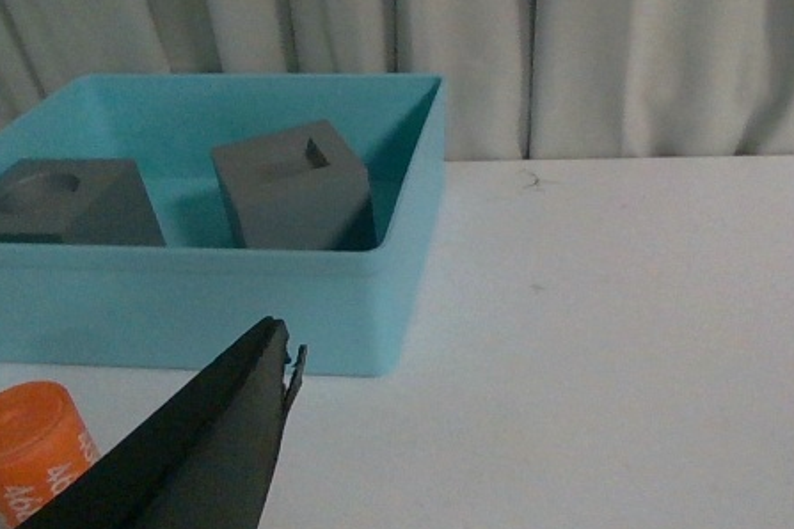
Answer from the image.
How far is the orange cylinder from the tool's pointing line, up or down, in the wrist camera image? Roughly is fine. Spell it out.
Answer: Down by nineteen centimetres.
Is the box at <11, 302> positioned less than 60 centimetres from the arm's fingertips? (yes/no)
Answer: Yes.
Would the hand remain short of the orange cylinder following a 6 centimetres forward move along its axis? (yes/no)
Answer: Yes.
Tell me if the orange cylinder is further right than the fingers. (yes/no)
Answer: No.
